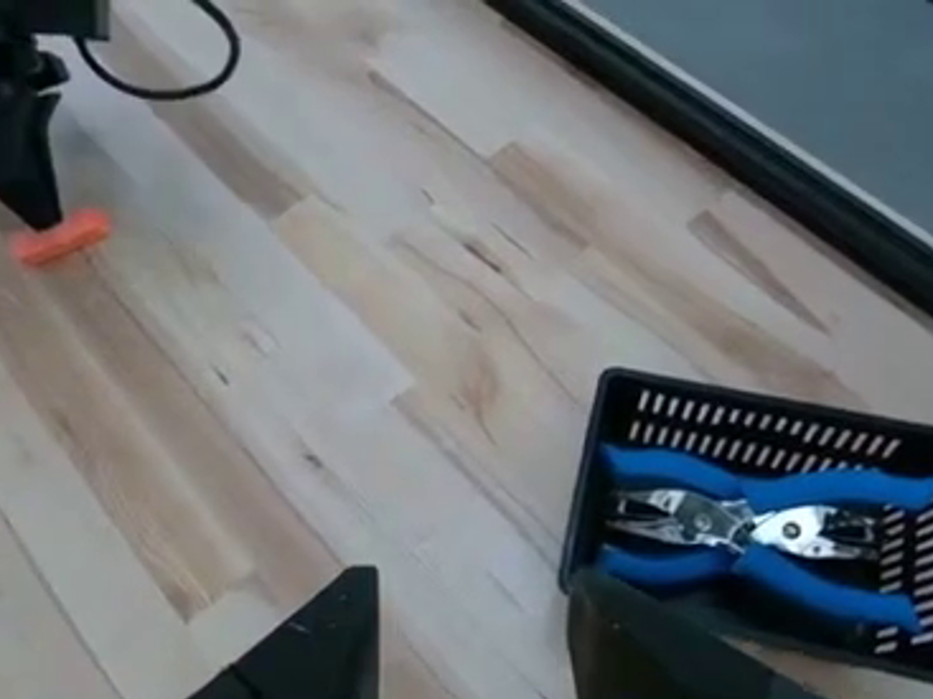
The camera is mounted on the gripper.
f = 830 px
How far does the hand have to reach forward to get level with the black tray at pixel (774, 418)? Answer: About 25.6 centimeters.
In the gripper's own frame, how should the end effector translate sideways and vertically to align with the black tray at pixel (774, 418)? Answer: 15.7 centimeters right / 5.6 centimeters down.
